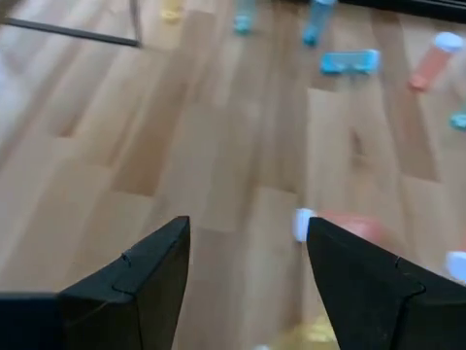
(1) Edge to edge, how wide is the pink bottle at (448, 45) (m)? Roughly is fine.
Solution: 0.03 meters, roughly.
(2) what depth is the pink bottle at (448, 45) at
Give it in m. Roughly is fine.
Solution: The pink bottle at (448, 45) sits about 0.33 meters away.
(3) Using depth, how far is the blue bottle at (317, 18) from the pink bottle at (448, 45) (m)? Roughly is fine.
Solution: roughly 0.14 meters
